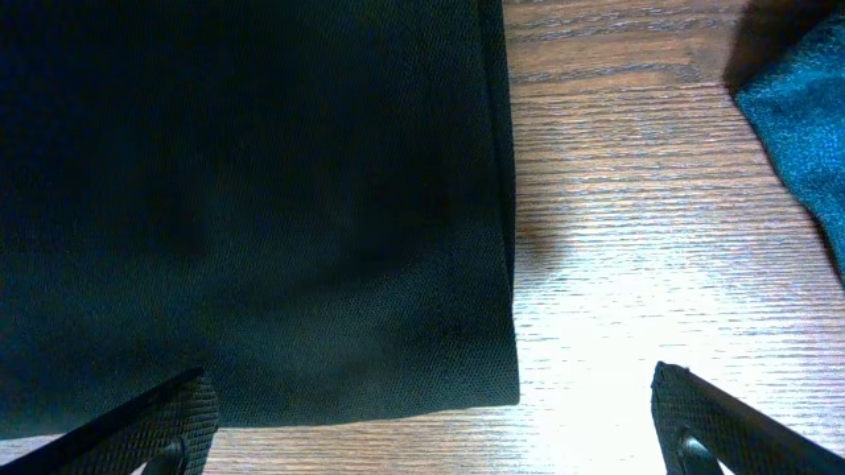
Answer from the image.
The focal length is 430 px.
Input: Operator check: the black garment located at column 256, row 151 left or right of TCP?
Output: I'd say left.
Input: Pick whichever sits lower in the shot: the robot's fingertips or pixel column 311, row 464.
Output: Pixel column 311, row 464 is lower in the shot.
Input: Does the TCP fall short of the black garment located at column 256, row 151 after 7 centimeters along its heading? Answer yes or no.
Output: No.
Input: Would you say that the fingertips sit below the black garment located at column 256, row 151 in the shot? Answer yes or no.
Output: Yes.
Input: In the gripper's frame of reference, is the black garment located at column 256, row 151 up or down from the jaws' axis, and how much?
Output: Go 4.3 centimeters up.
